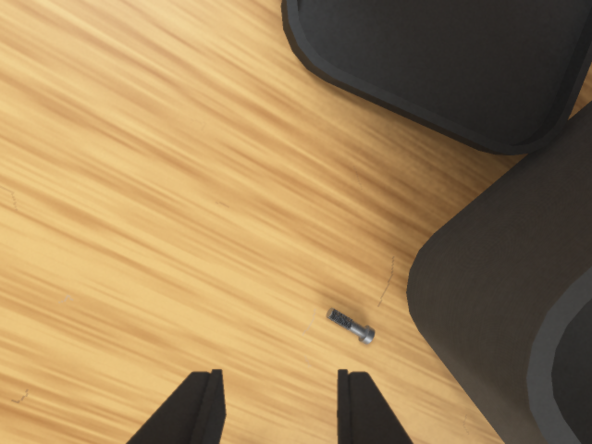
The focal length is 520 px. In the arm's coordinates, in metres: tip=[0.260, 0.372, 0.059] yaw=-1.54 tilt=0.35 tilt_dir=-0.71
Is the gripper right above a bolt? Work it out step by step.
Bolt: pixel (351, 326)
Spot straight below the gripper: (243, 283)
Gap right in the image ~ 0.043 m
Gap up in the image ~ -0.020 m
Image right, in the arm's axes = (cos(yaw), sin(yaw)) = (cos(-1.54), sin(-1.54)) = (0.031, -1.000)
Image up, in the arm's axes = (-sin(yaw), cos(yaw)) = (1.000, 0.031)
Move = gap right * image right + gap up * image up = 0.043 * (0.031, -1.000) + (-0.020) * (1.000, 0.031) = (-0.019, -0.044) m
Target = tip + move = (0.260, 0.372) + (-0.019, -0.044) = (0.241, 0.328) m
Distance to move = sqrt((-0.019)**2 + (-0.044)**2) = 0.048 m
Lined up (within 0.02 m)? 0.048 >= 0.02, so no
